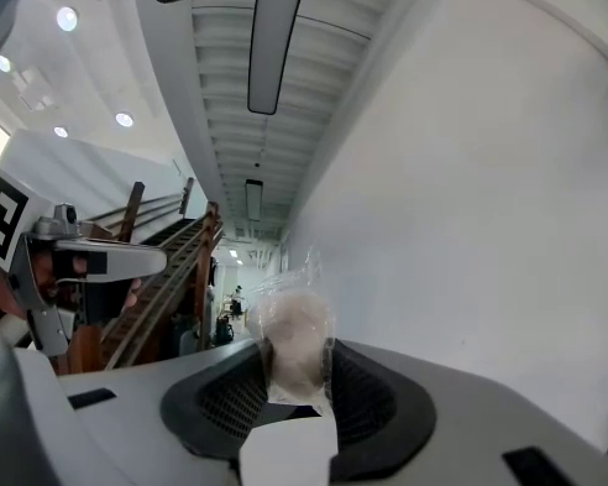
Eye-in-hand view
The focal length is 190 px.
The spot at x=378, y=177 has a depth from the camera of 78 cm.
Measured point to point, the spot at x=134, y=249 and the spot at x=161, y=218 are 499 cm apart.
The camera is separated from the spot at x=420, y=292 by 50 cm.
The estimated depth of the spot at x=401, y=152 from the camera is 64 cm.
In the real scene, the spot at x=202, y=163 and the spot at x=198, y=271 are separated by 155 cm, point to point.
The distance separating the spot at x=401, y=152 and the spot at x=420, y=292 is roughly 50 cm.
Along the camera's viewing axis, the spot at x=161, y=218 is 385 cm out.
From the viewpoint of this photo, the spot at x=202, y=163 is 196 cm away.
